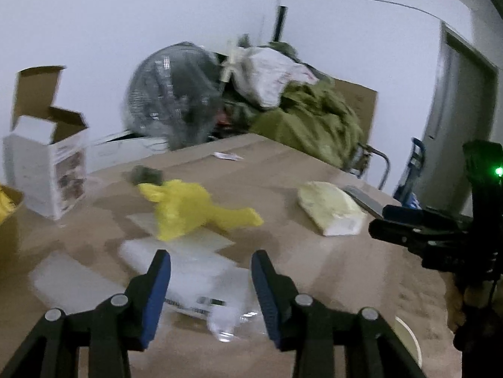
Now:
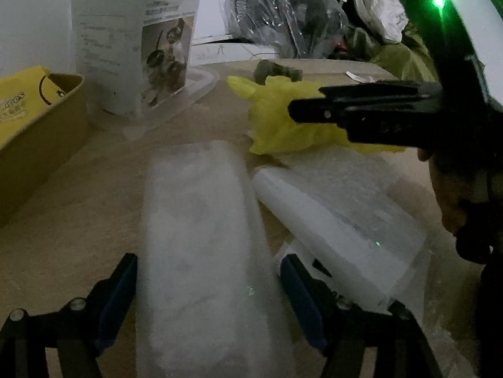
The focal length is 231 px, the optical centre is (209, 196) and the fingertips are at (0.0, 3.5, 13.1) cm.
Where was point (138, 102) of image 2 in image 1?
[56, 209]
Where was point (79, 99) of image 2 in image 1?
[23, 208]
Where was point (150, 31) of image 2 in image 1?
[59, 165]
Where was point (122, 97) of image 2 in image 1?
[47, 205]
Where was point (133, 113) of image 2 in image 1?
[54, 216]
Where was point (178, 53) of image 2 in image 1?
[78, 173]
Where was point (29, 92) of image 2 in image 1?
out of view
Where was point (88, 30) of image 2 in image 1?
[23, 161]
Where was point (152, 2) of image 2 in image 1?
[58, 148]
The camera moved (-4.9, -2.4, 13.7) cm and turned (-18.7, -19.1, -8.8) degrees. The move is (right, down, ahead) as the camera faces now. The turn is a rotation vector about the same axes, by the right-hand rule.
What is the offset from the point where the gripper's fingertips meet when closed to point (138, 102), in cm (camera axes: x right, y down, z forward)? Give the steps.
Match in image 1: (56, 209)
Lens distortion: too large to triangulate
Estimated depth ~ 19.3 cm
Right of the camera ~ -6.5 cm
Down from the camera ~ -8.6 cm
Offset = (right, down, depth) - fingertips = (-6.5, -8.6, 19.3) - (0.0, 3.5, 13.1) = (-6.5, -12.1, 6.2) cm
Would closing now pinch that exact spot? no
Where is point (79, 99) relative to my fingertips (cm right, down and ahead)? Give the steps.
Match in image 1: (23, 208)
Lens distortion: too large to triangulate
Estimated depth ~ 15.6 cm
Right of the camera ~ -10.8 cm
Down from the camera ~ -8.0 cm
Offset = (right, down, depth) - fingertips = (-10.8, -8.0, 15.6) - (0.0, 3.5, 13.1) = (-10.8, -11.5, 2.5) cm
Would closing now pinch that exact spot? no
